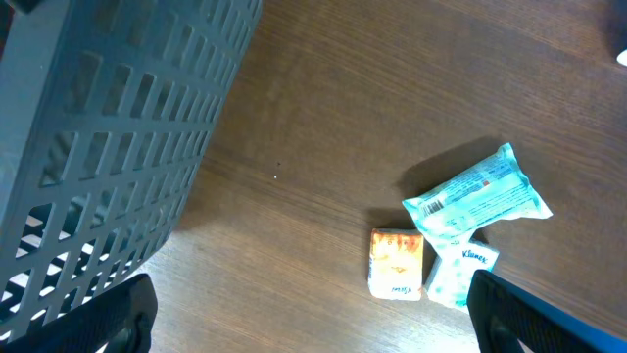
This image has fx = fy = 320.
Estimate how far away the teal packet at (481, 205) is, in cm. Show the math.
Physical span ~ 11.5 cm
Opposite edges: (425, 237), (528, 179)
Span in pixels = sqrt((528 - 425)**2 + (237 - 179)**2) = 118 px
Distance = focal length * physical span / span in pixels = 320 * 11.5 / 118 = 31.2 cm
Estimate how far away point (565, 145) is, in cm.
34.2
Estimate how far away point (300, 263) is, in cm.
38.1
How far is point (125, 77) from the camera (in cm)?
16.1
